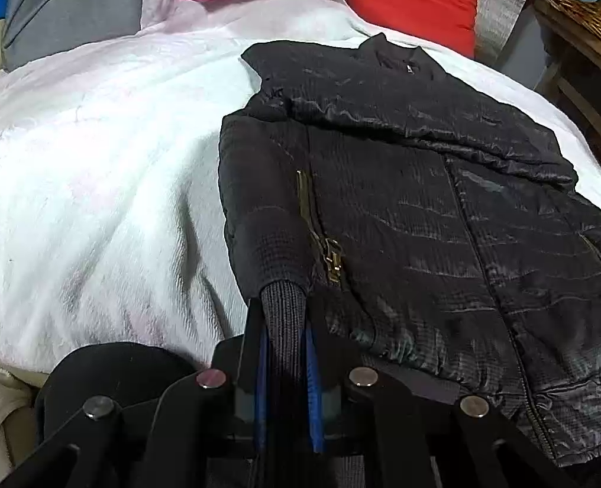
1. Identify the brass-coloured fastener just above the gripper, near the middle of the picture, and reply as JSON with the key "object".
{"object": "zipper"}
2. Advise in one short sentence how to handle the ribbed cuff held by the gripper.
Grip the cuff gently and lift it slowly so the knit doesn't stretch or snag.
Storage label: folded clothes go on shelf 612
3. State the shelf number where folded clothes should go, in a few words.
Shelf 612
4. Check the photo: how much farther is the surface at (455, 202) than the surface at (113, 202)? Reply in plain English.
The surface at (455, 202) is more remote from the camera than the surface at (113, 202) by 5.6 centimetres.
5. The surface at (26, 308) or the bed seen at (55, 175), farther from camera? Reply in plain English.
Of the surface at (26, 308) and the bed seen at (55, 175), the camera is farther from the bed seen at (55, 175).
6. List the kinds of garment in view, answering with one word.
Jacket
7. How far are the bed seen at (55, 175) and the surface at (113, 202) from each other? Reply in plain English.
The straight-line distance between the bed seen at (55, 175) and the surface at (113, 202) is 7.8 centimetres.
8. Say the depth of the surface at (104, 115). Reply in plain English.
The camera sees the surface at (104, 115) at a depth of 34.8 centimetres.
